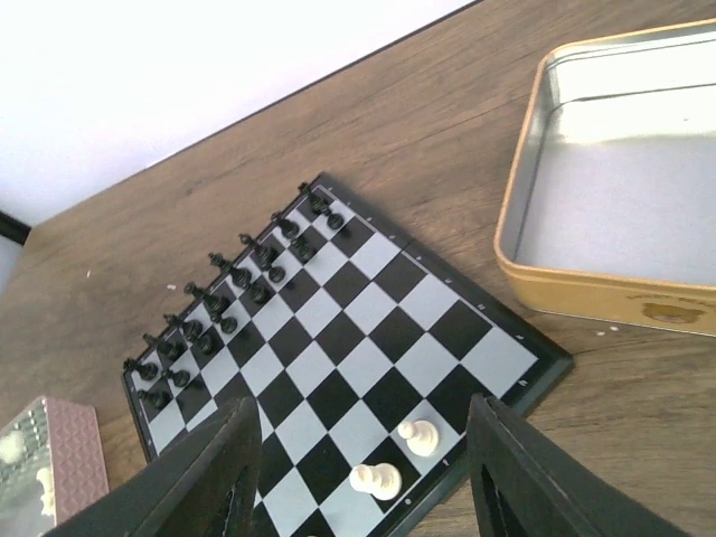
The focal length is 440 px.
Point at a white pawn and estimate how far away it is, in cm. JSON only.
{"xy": [421, 435], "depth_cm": 25.1}
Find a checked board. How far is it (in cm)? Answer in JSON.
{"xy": [374, 336], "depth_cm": 31.2}
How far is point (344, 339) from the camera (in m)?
0.323
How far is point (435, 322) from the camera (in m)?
0.295
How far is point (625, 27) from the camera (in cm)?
36.3
